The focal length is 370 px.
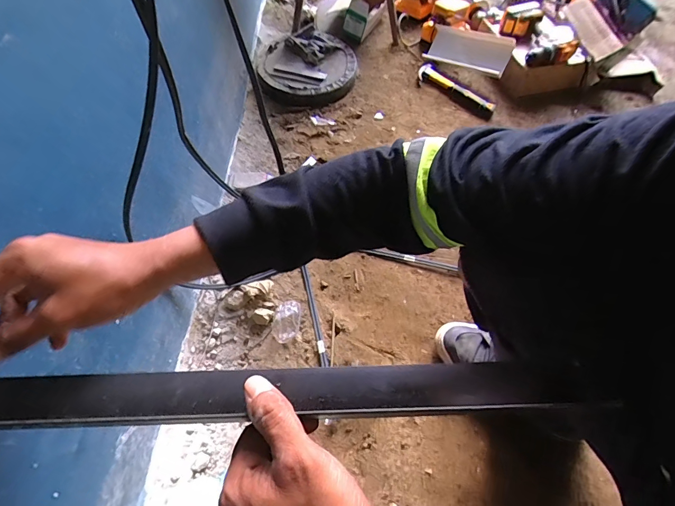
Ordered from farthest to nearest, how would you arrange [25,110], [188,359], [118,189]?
[188,359], [118,189], [25,110]

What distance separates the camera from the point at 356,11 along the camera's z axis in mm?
1132

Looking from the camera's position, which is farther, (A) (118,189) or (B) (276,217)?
(A) (118,189)

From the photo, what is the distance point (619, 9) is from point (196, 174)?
4.448 ft

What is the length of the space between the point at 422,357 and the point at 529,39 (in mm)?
978

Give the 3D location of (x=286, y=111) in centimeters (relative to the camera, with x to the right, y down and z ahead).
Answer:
(-14.7, -40.8, 107.3)

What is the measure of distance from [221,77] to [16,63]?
59.1cm

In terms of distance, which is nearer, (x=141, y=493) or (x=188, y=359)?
(x=141, y=493)

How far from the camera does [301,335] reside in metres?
0.75

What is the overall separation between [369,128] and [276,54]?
37.7 cm

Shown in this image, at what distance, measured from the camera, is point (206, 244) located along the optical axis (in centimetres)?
30.0

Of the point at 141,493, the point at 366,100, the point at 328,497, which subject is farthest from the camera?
the point at 366,100

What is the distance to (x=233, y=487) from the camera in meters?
0.22

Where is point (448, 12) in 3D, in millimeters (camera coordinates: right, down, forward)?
(321, -697, 1075)

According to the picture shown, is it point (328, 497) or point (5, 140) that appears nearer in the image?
point (328, 497)

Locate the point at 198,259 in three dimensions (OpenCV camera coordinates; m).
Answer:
(-0.112, 0.005, 0.299)

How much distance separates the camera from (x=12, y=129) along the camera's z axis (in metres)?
0.34

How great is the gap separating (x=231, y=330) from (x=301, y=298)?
156mm

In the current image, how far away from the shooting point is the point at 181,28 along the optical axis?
0.68 metres

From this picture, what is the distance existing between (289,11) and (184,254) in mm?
1313

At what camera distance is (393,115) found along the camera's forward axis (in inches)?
41.27

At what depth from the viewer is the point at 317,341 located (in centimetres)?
73.7

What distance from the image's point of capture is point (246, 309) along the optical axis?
2.540 ft
